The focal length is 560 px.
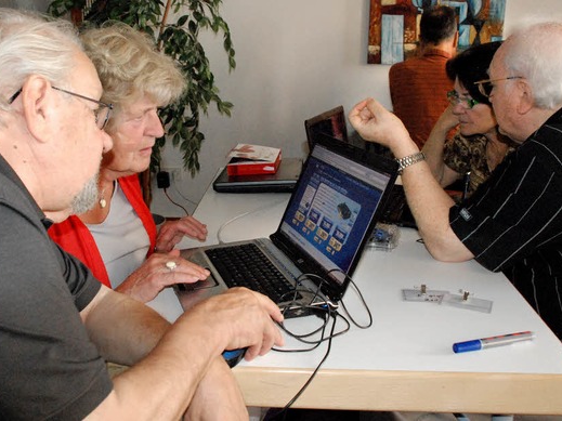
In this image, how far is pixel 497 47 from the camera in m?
1.79

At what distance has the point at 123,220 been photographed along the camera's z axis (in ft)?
5.19

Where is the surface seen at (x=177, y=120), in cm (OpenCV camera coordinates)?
(-47, -41, 253)

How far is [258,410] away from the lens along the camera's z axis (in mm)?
1352

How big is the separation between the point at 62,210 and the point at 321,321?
0.52 meters

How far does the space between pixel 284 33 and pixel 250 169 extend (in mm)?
1879

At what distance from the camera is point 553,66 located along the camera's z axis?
137cm

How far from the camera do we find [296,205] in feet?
4.77

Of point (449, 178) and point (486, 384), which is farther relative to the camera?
point (449, 178)

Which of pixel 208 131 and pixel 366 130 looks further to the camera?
pixel 208 131

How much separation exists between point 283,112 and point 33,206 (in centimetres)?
323

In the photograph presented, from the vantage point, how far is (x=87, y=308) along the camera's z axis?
3.46ft

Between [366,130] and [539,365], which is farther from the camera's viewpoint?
[366,130]

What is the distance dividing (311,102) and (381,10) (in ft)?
2.44

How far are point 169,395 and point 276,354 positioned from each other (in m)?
0.26

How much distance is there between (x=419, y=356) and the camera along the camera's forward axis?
3.18 ft

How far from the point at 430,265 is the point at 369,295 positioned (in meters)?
0.25

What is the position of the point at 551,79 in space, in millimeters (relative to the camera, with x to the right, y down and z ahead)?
(655, -317, 1378)

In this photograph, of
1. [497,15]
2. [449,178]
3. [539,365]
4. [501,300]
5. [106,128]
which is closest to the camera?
[539,365]

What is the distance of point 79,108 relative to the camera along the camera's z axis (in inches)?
31.7

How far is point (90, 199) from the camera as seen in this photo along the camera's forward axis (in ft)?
3.34

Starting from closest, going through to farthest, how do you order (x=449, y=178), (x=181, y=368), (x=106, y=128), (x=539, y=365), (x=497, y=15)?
(x=181, y=368) → (x=539, y=365) → (x=106, y=128) → (x=449, y=178) → (x=497, y=15)

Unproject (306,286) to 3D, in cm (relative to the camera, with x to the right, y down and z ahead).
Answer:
(6, 16, 120)
